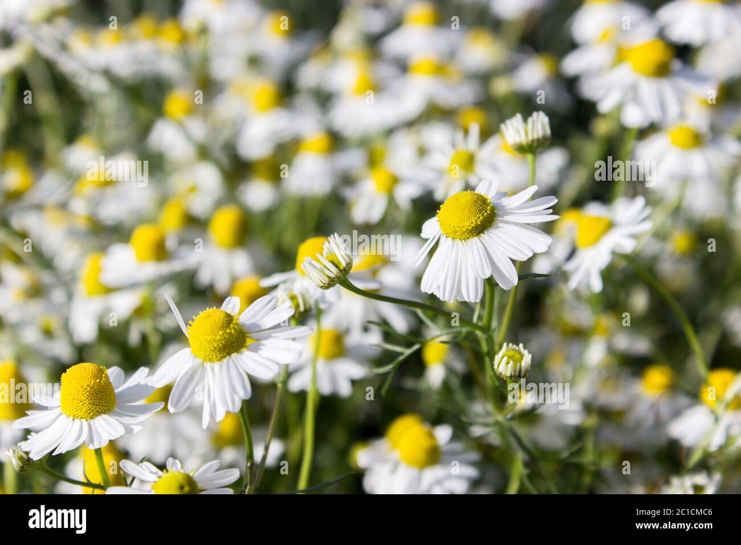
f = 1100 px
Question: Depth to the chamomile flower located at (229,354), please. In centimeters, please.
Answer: 16.0

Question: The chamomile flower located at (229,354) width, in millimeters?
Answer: 22

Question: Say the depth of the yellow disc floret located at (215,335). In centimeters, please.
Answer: 15.9

